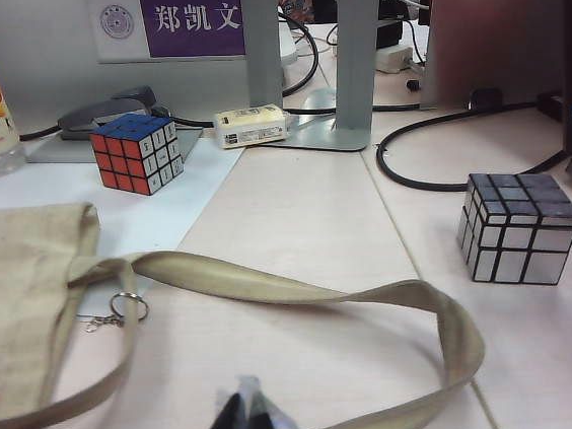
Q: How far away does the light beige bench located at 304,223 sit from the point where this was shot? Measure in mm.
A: 399 mm
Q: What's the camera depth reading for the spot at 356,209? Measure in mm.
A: 416 mm
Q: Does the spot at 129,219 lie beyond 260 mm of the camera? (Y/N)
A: Y
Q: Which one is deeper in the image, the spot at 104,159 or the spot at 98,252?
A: the spot at 104,159
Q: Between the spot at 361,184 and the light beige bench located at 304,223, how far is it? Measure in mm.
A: 89 mm
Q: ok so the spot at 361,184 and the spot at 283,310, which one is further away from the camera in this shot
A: the spot at 361,184
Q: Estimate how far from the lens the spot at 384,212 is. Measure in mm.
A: 409 mm
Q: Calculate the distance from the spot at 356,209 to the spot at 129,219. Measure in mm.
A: 205 mm
